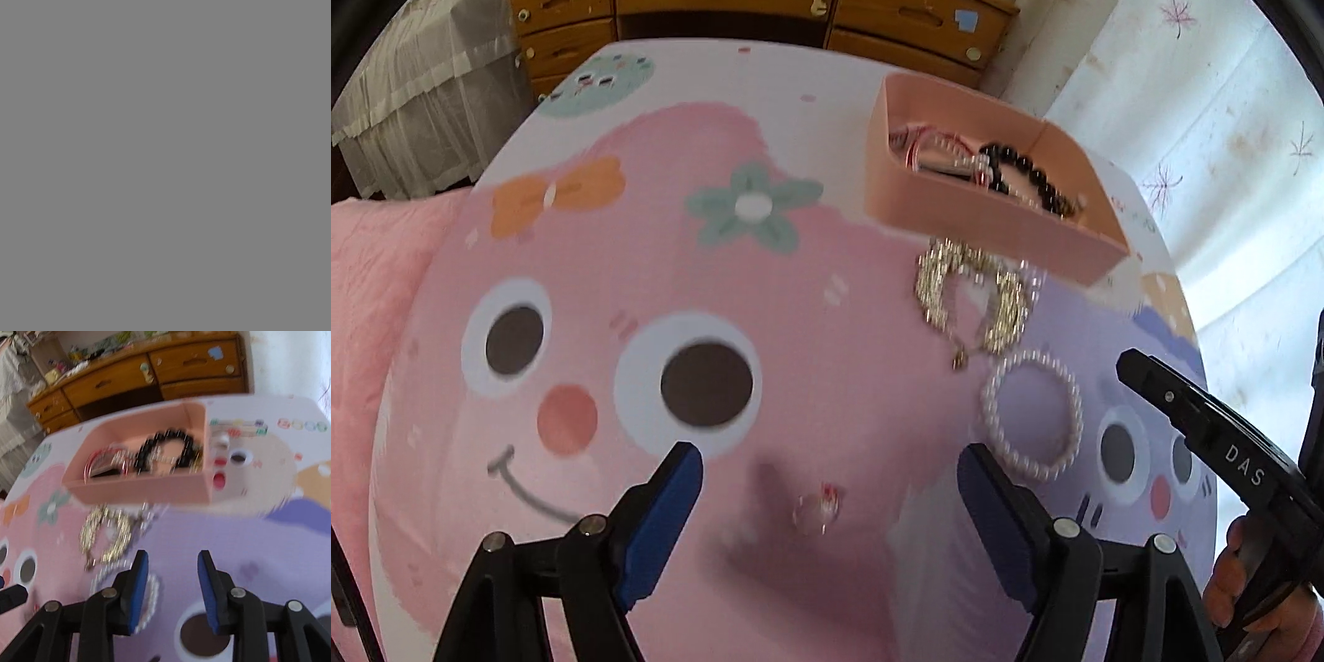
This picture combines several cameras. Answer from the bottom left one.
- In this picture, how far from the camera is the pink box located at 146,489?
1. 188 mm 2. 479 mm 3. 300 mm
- 1
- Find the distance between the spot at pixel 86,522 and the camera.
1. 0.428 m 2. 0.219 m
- 2
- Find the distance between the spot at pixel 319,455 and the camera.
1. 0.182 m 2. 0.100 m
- 1
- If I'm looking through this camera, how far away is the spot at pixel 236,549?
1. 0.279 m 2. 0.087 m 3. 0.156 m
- 3
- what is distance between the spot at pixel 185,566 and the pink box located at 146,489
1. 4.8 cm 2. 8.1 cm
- 2
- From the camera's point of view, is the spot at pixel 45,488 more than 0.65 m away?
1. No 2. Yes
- 1
